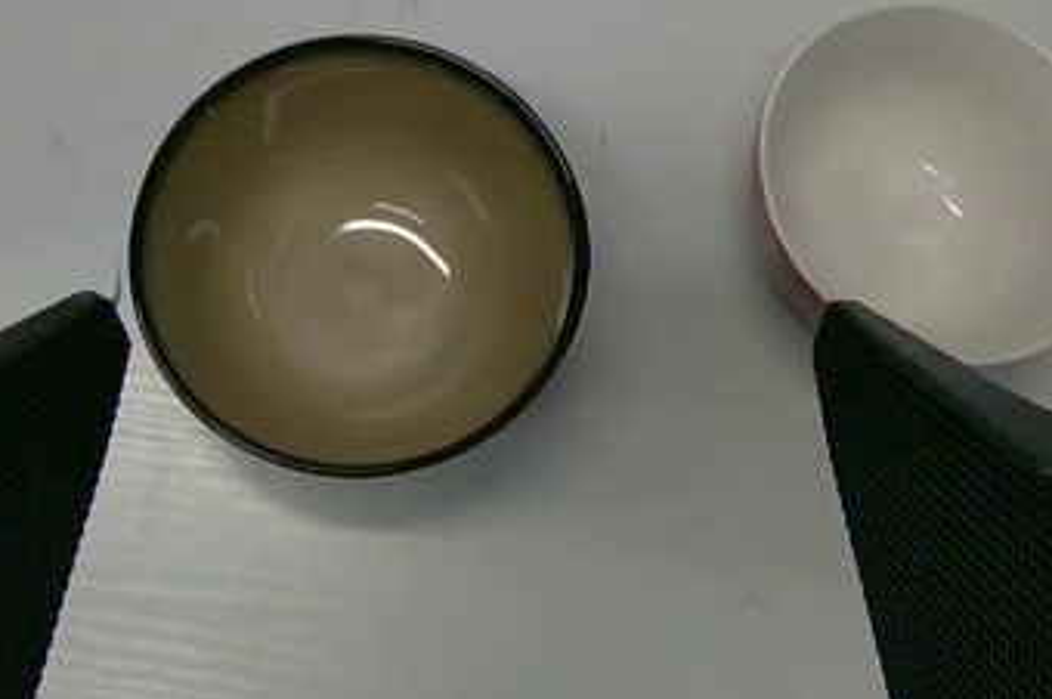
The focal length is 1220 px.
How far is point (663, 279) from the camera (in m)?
0.404
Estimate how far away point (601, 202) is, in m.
0.410
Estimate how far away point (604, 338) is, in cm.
39.5
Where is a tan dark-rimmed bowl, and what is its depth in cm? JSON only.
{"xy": [357, 252], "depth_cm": 37.8}
